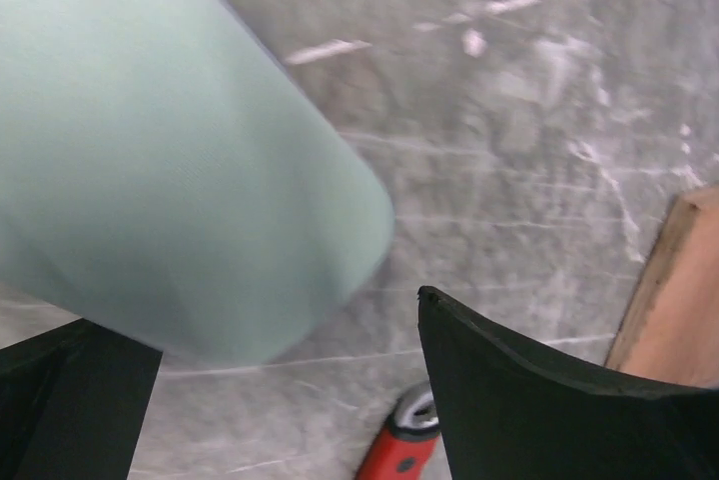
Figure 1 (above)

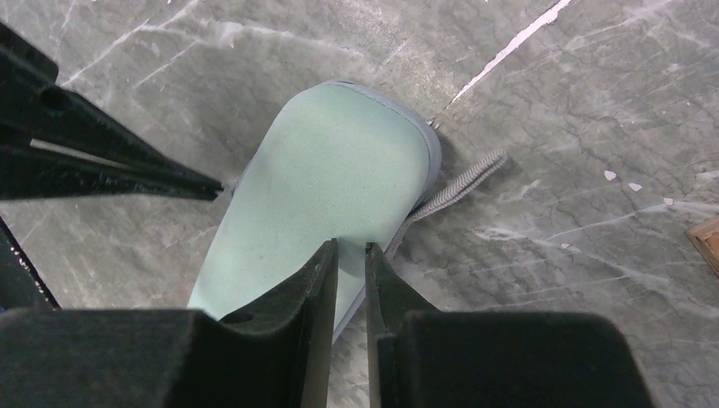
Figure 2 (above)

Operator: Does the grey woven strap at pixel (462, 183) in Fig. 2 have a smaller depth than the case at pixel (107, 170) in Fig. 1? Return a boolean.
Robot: False
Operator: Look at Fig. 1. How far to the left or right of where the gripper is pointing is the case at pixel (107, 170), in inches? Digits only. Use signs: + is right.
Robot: -1.9
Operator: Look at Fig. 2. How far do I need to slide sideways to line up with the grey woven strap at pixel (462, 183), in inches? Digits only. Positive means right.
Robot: 2.0
